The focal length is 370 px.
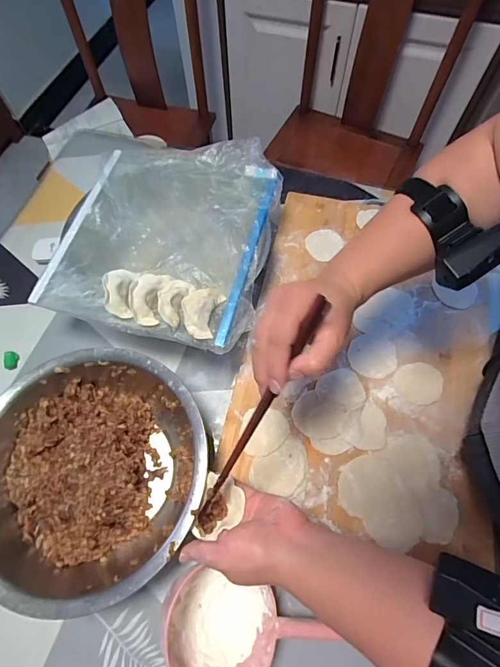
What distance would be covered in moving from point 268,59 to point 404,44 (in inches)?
16.69

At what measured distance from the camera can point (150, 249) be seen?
0.525 metres

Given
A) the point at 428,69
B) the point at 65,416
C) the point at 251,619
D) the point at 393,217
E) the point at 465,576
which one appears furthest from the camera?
the point at 428,69

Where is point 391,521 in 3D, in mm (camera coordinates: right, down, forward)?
(170, 226, 448)

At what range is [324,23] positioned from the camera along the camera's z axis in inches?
43.95

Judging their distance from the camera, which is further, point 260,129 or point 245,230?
point 260,129

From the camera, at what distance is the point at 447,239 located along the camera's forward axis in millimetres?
338

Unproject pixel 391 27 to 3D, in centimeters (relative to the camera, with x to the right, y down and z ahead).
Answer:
(38.9, -83.9, 102.3)

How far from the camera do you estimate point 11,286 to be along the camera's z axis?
2.094 feet

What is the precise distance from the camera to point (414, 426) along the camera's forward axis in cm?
50.4

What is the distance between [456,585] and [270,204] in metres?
0.488

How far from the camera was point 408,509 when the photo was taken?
0.454 m

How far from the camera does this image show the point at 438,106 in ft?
3.764

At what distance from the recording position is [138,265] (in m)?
0.520

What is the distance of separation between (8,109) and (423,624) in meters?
2.561

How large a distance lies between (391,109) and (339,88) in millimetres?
188

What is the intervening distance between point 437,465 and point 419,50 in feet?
3.912

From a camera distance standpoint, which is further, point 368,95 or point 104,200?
point 368,95

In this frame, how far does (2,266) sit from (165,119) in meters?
0.962

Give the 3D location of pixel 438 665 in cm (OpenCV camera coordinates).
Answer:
(11.6, 20.4, 22.9)

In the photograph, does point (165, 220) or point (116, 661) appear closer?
point (116, 661)

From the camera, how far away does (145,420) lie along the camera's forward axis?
1.675 ft

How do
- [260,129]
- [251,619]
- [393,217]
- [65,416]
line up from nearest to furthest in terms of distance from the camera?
[393,217]
[251,619]
[65,416]
[260,129]
